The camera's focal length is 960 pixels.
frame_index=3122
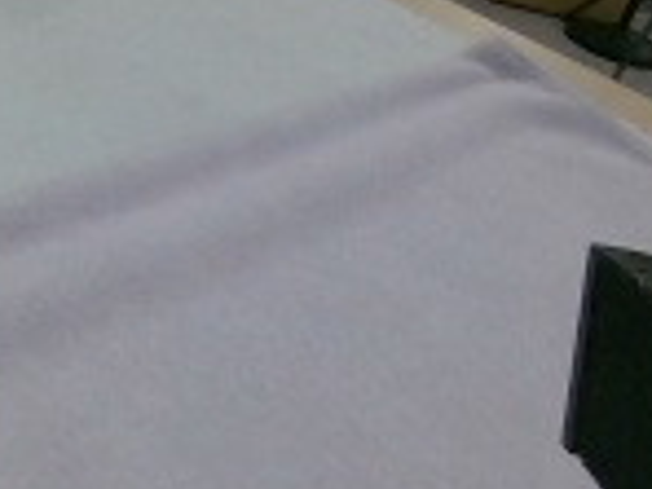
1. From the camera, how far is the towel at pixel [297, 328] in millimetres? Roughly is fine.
256 millimeters
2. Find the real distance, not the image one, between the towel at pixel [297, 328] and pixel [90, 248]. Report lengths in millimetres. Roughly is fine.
60 millimeters
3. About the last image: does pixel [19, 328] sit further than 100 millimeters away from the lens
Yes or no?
yes
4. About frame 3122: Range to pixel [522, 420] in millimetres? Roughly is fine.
256 millimeters
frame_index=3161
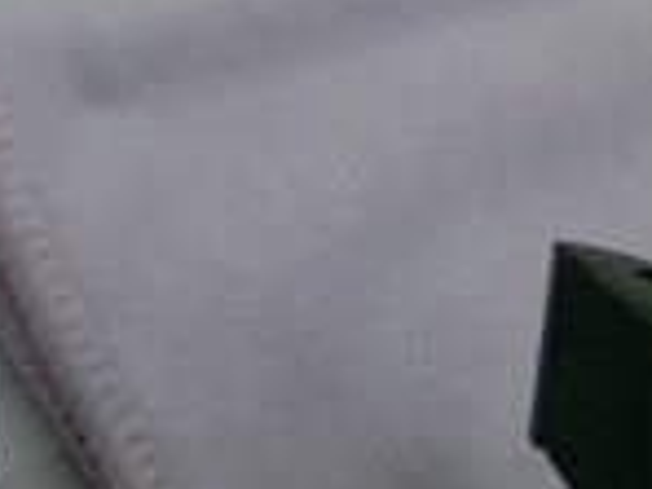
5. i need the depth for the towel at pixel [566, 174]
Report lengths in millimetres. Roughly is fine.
164 millimeters
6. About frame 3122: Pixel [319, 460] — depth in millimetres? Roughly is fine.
218 millimeters
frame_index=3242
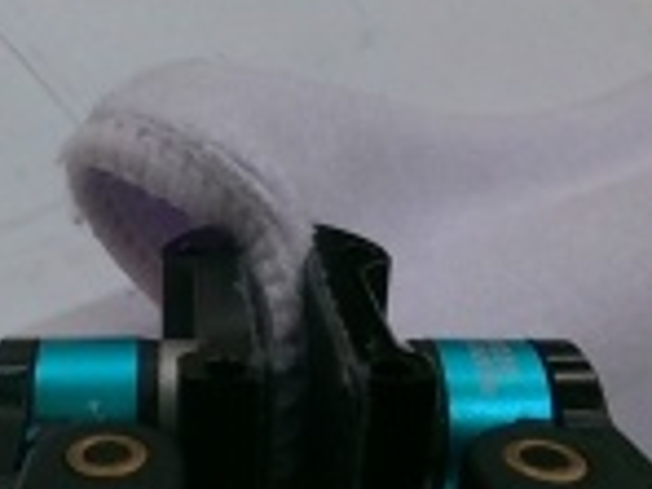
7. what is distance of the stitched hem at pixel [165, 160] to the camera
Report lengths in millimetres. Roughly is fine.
113 millimeters
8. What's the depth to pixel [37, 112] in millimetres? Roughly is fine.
231 millimeters
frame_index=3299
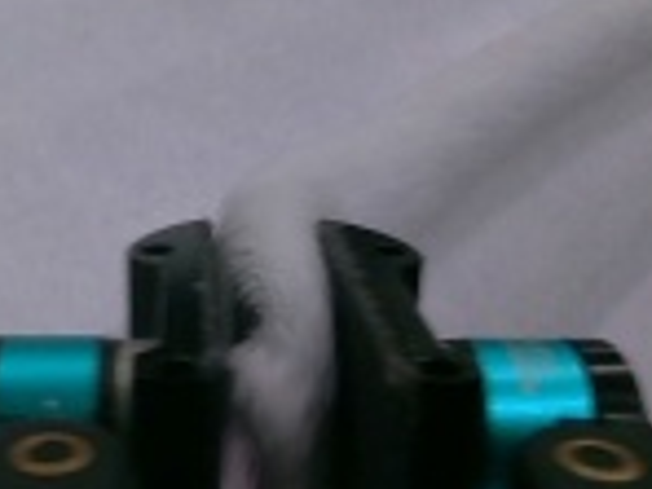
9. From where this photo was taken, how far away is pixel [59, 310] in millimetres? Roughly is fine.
150 millimeters
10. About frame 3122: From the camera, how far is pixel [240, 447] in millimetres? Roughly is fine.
213 millimeters
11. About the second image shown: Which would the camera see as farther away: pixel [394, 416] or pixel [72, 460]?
pixel [394, 416]
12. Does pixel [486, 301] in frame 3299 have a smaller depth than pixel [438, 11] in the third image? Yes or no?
yes
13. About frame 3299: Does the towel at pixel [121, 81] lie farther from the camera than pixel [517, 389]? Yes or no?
yes
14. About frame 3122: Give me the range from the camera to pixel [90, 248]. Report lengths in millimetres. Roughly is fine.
256 millimeters
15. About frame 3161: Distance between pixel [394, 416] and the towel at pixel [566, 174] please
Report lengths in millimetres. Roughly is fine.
60 millimeters
